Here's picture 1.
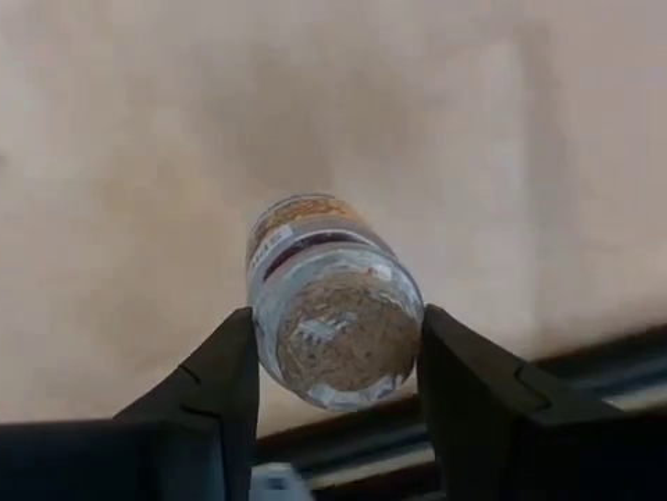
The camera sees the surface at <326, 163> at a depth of 18.5 cm.
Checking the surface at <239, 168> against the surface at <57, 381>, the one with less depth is the surface at <239, 168>.
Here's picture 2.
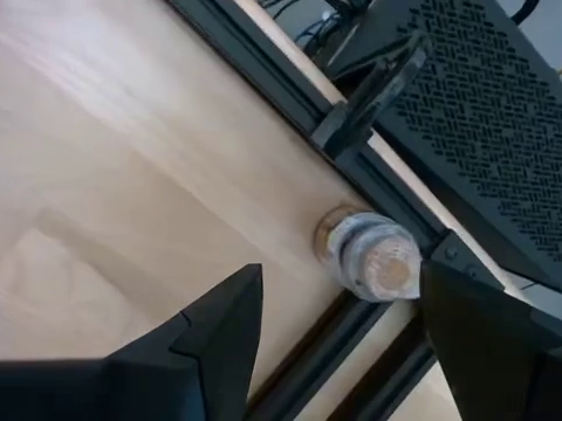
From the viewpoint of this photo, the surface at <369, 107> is 18.2 cm away.
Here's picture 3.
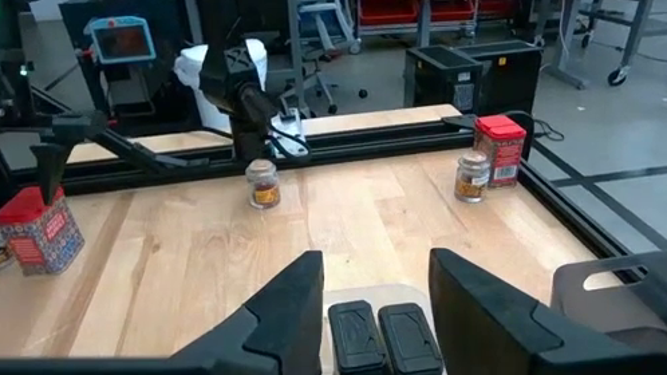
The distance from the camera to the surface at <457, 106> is 228.0 cm.
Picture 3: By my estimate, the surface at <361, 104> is 314.5 cm from the camera.
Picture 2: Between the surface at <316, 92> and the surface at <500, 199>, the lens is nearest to the surface at <316, 92>.
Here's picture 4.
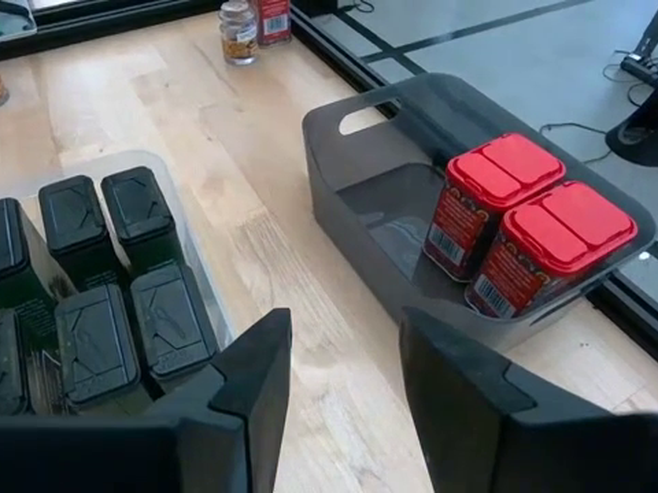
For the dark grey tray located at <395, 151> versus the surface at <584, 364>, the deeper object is the dark grey tray located at <395, 151>.
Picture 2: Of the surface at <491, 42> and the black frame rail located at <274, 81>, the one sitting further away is the surface at <491, 42>.
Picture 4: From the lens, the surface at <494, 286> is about 28.2 cm away.
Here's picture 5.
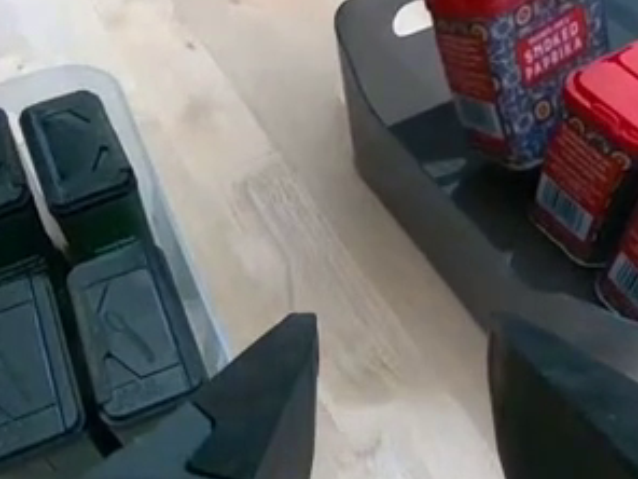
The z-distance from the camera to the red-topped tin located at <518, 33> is 26.6 cm.
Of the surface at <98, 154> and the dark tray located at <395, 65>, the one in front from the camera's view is the surface at <98, 154>.
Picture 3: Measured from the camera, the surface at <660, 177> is 223.5 cm away.
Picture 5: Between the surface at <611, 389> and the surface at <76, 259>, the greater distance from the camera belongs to the surface at <76, 259>.
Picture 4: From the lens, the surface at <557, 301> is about 23.0 cm away.
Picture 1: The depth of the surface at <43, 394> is 23.0 cm.
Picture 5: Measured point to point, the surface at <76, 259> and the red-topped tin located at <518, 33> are 18.8 cm apart.
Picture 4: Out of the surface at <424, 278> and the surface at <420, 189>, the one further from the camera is the surface at <420, 189>.
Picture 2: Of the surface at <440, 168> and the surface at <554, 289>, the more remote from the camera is the surface at <554, 289>.
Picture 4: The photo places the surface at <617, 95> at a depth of 212.7 cm.
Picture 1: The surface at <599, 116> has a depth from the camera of 18.6 cm.
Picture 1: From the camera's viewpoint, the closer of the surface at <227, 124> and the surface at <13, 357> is the surface at <227, 124>.
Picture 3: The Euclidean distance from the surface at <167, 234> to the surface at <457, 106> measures 200.2 cm.
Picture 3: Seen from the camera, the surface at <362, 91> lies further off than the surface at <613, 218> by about 140.9 cm.
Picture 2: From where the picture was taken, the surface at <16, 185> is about 18.6 cm away.
